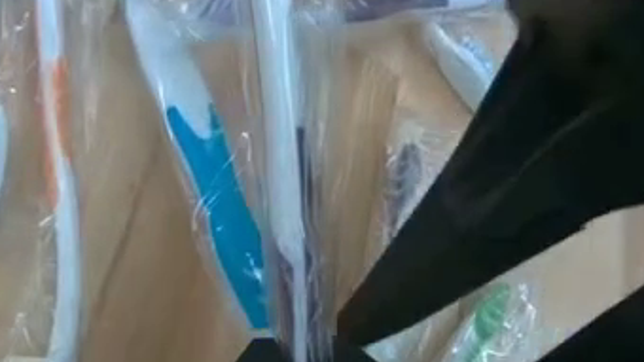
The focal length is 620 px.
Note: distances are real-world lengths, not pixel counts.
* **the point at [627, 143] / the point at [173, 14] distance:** 13.6 centimeters
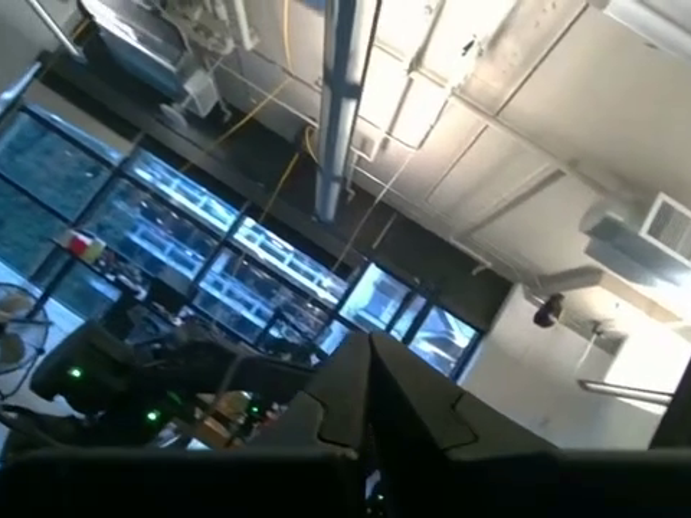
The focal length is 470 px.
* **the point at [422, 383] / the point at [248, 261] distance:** 461.6 centimeters
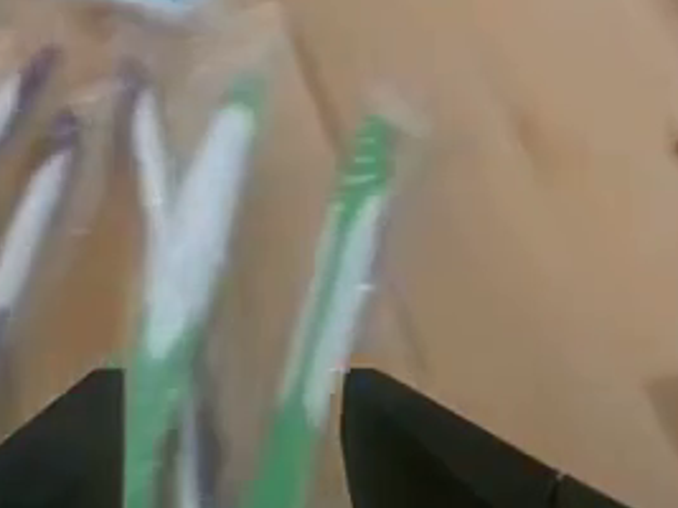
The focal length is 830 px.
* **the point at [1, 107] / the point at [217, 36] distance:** 6.2 centimeters
